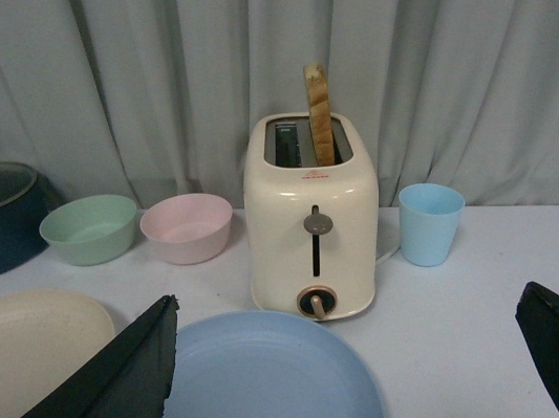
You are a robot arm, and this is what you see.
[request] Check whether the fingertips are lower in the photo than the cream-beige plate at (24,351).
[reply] No.
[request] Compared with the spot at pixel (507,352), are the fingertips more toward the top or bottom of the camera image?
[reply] Top.
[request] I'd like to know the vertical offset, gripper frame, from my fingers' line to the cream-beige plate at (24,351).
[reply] 0.259 meters down.
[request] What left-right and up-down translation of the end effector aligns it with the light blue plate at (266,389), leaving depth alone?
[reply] 0.035 meters to the left / 0.255 meters down.
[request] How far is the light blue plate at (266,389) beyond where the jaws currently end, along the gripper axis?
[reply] Around 0.160 meters.
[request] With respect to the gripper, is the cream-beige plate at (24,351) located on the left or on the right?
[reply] Left.
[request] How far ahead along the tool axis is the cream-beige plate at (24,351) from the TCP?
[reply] Around 0.202 meters.
